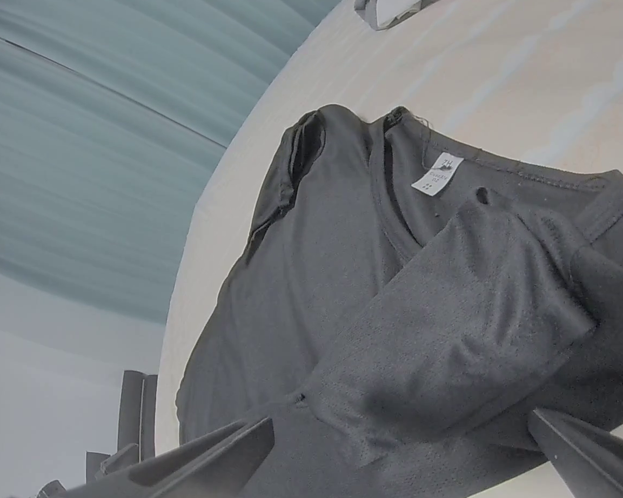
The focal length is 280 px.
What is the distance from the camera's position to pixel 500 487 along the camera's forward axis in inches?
2.65

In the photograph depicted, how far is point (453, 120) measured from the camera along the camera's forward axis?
0.172 metres

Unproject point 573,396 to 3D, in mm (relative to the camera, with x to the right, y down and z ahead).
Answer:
(90, 52, 62)

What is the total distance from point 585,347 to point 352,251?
0.509 feet

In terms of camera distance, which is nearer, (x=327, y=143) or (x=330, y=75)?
(x=327, y=143)

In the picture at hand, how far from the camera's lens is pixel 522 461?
0.065 metres

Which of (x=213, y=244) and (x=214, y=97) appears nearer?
(x=213, y=244)

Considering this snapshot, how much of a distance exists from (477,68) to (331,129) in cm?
14.9

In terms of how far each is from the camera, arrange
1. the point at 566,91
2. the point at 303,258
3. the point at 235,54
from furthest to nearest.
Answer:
the point at 235,54 → the point at 303,258 → the point at 566,91

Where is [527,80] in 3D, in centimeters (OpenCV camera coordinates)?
(12.7, -11.3, 12.9)

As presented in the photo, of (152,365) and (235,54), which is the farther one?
(152,365)

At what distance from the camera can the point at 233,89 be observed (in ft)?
4.516

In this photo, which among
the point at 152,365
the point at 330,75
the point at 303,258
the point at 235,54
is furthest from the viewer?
the point at 152,365

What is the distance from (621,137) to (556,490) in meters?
0.155

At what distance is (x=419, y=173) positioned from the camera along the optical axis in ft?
0.562

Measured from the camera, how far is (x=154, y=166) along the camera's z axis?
1.584m

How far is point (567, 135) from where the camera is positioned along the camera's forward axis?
0.323 ft

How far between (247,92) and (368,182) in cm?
145.2

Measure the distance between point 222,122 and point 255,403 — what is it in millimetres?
1539

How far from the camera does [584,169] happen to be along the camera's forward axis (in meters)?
0.087

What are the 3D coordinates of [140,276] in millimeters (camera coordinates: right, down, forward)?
(-1325, 182, 2092)

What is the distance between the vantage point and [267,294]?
0.296 m

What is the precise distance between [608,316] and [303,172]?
308 millimetres
